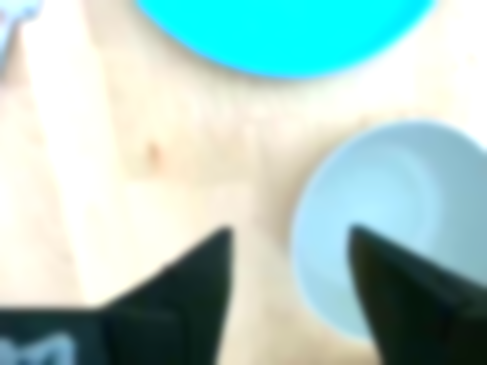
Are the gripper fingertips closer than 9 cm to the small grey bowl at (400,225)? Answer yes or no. No.
